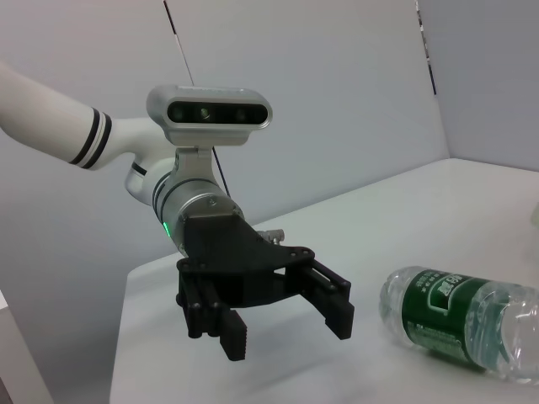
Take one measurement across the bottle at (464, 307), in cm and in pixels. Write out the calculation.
Physical size ~ 5.6 cm
Opposite edges: (455, 357), (470, 277)
Size in pixels = sqrt((470 - 455)**2 + (357 - 277)**2) = 81 px
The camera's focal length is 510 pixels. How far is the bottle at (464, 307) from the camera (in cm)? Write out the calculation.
Distance = focal length * physical size / size in pixels = 510 * 5.6 / 81 = 35.3 cm
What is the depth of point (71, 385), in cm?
87.4
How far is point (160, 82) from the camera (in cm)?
79.0
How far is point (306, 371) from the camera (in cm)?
41.6
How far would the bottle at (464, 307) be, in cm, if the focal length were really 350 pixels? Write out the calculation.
Distance = focal length * physical size / size in pixels = 350 * 5.6 / 81 = 24.2 cm
